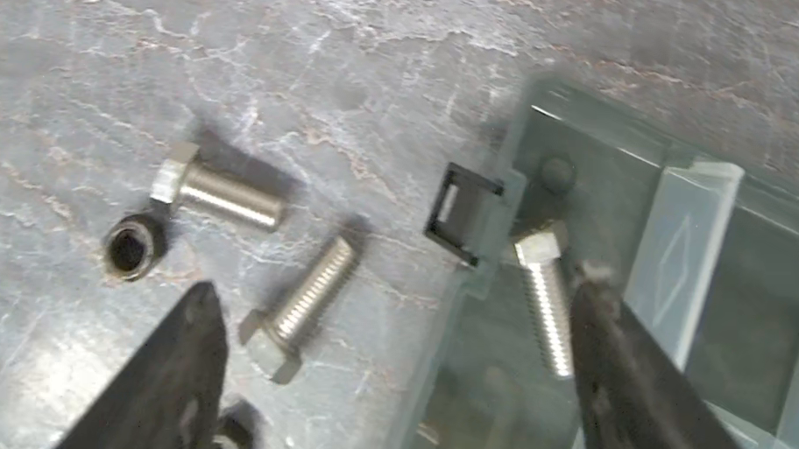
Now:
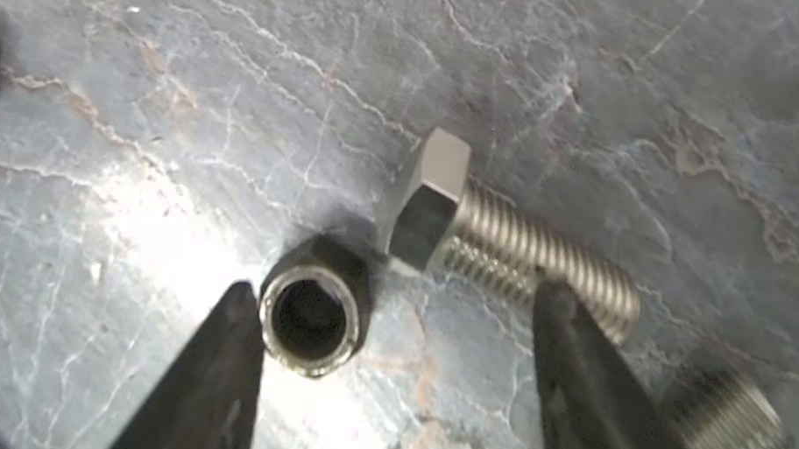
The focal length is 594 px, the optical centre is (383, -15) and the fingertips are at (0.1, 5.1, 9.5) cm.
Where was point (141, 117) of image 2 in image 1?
[41, 172]
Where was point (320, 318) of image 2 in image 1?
[138, 257]
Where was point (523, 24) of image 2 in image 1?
[230, 87]
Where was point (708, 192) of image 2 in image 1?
[324, 151]
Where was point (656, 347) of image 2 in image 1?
[309, 235]
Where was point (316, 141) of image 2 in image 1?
[134, 165]
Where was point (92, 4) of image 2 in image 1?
[13, 117]
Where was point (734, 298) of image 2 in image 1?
[341, 201]
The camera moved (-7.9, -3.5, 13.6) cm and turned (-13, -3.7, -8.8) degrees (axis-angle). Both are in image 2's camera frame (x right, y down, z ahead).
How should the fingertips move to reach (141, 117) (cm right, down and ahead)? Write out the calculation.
Same point in image 1: (41, 172)
Lens distortion: small, but non-square pixels can throw off triangulation
Depth ≈ 13.4 cm
Right of the camera ≈ -5.5 cm
Down from the camera ≈ 2.8 cm
From the fingertips = (right, down, depth) - fingertips = (-5.5, 2.8, 13.4) - (0.1, 5.1, 9.5) = (-5.6, -2.3, 3.9) cm
Would the fingertips close on that exact spot? no
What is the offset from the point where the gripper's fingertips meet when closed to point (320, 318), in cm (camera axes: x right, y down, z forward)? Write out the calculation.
Same point in image 1: (138, 257)
Lens distortion: small
Corrected for the turn = (138, 257) rotated by (13, 3.7, 8.8) degrees = (171, 70)
Shift in y = 70 - 318 = -248 px
Pixels from centre = 70 - (-15) = 85 px
Depth = (focal length × move down - pixels from centre × move ahead) / shift = (594 × (-3.5) - 85 × 13.6) / (-248) = (-2079 - 1156) / (-248) = -3235 / (-248) = 13.0 cm
Right of the camera ≈ -1.4 cm
Down from the camera ≈ 6.8 cm
From the fingertips = (right, down, depth) - fingertips = (-1.4, 6.8, 13.0) - (0.1, 5.1, 9.5) = (-1.5, 1.7, 3.5) cm
Would the fingertips close on that exact spot? no
